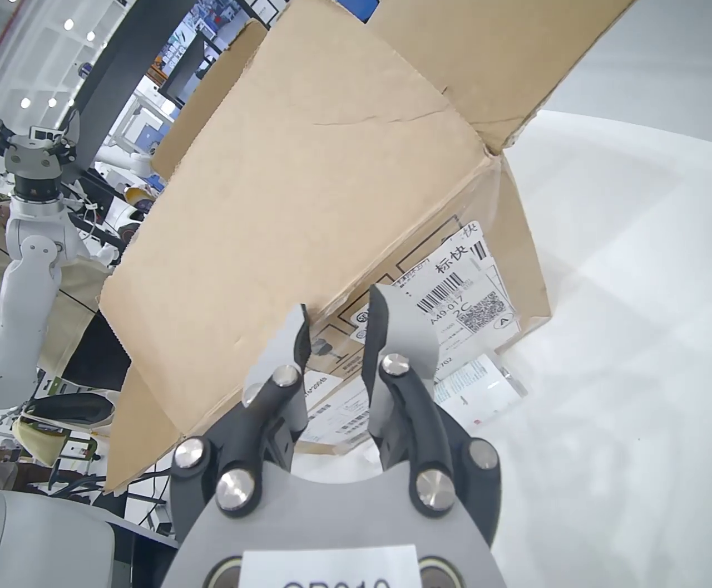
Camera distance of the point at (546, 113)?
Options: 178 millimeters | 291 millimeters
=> 291 millimeters
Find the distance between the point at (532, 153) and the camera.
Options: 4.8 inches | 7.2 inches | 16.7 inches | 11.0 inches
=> 11.0 inches
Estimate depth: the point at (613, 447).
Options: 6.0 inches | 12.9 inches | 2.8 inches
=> 6.0 inches
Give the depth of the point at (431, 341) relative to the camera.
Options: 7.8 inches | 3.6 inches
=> 3.6 inches
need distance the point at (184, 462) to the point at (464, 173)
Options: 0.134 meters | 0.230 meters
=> 0.134 meters
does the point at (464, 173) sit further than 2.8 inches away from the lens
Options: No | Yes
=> Yes
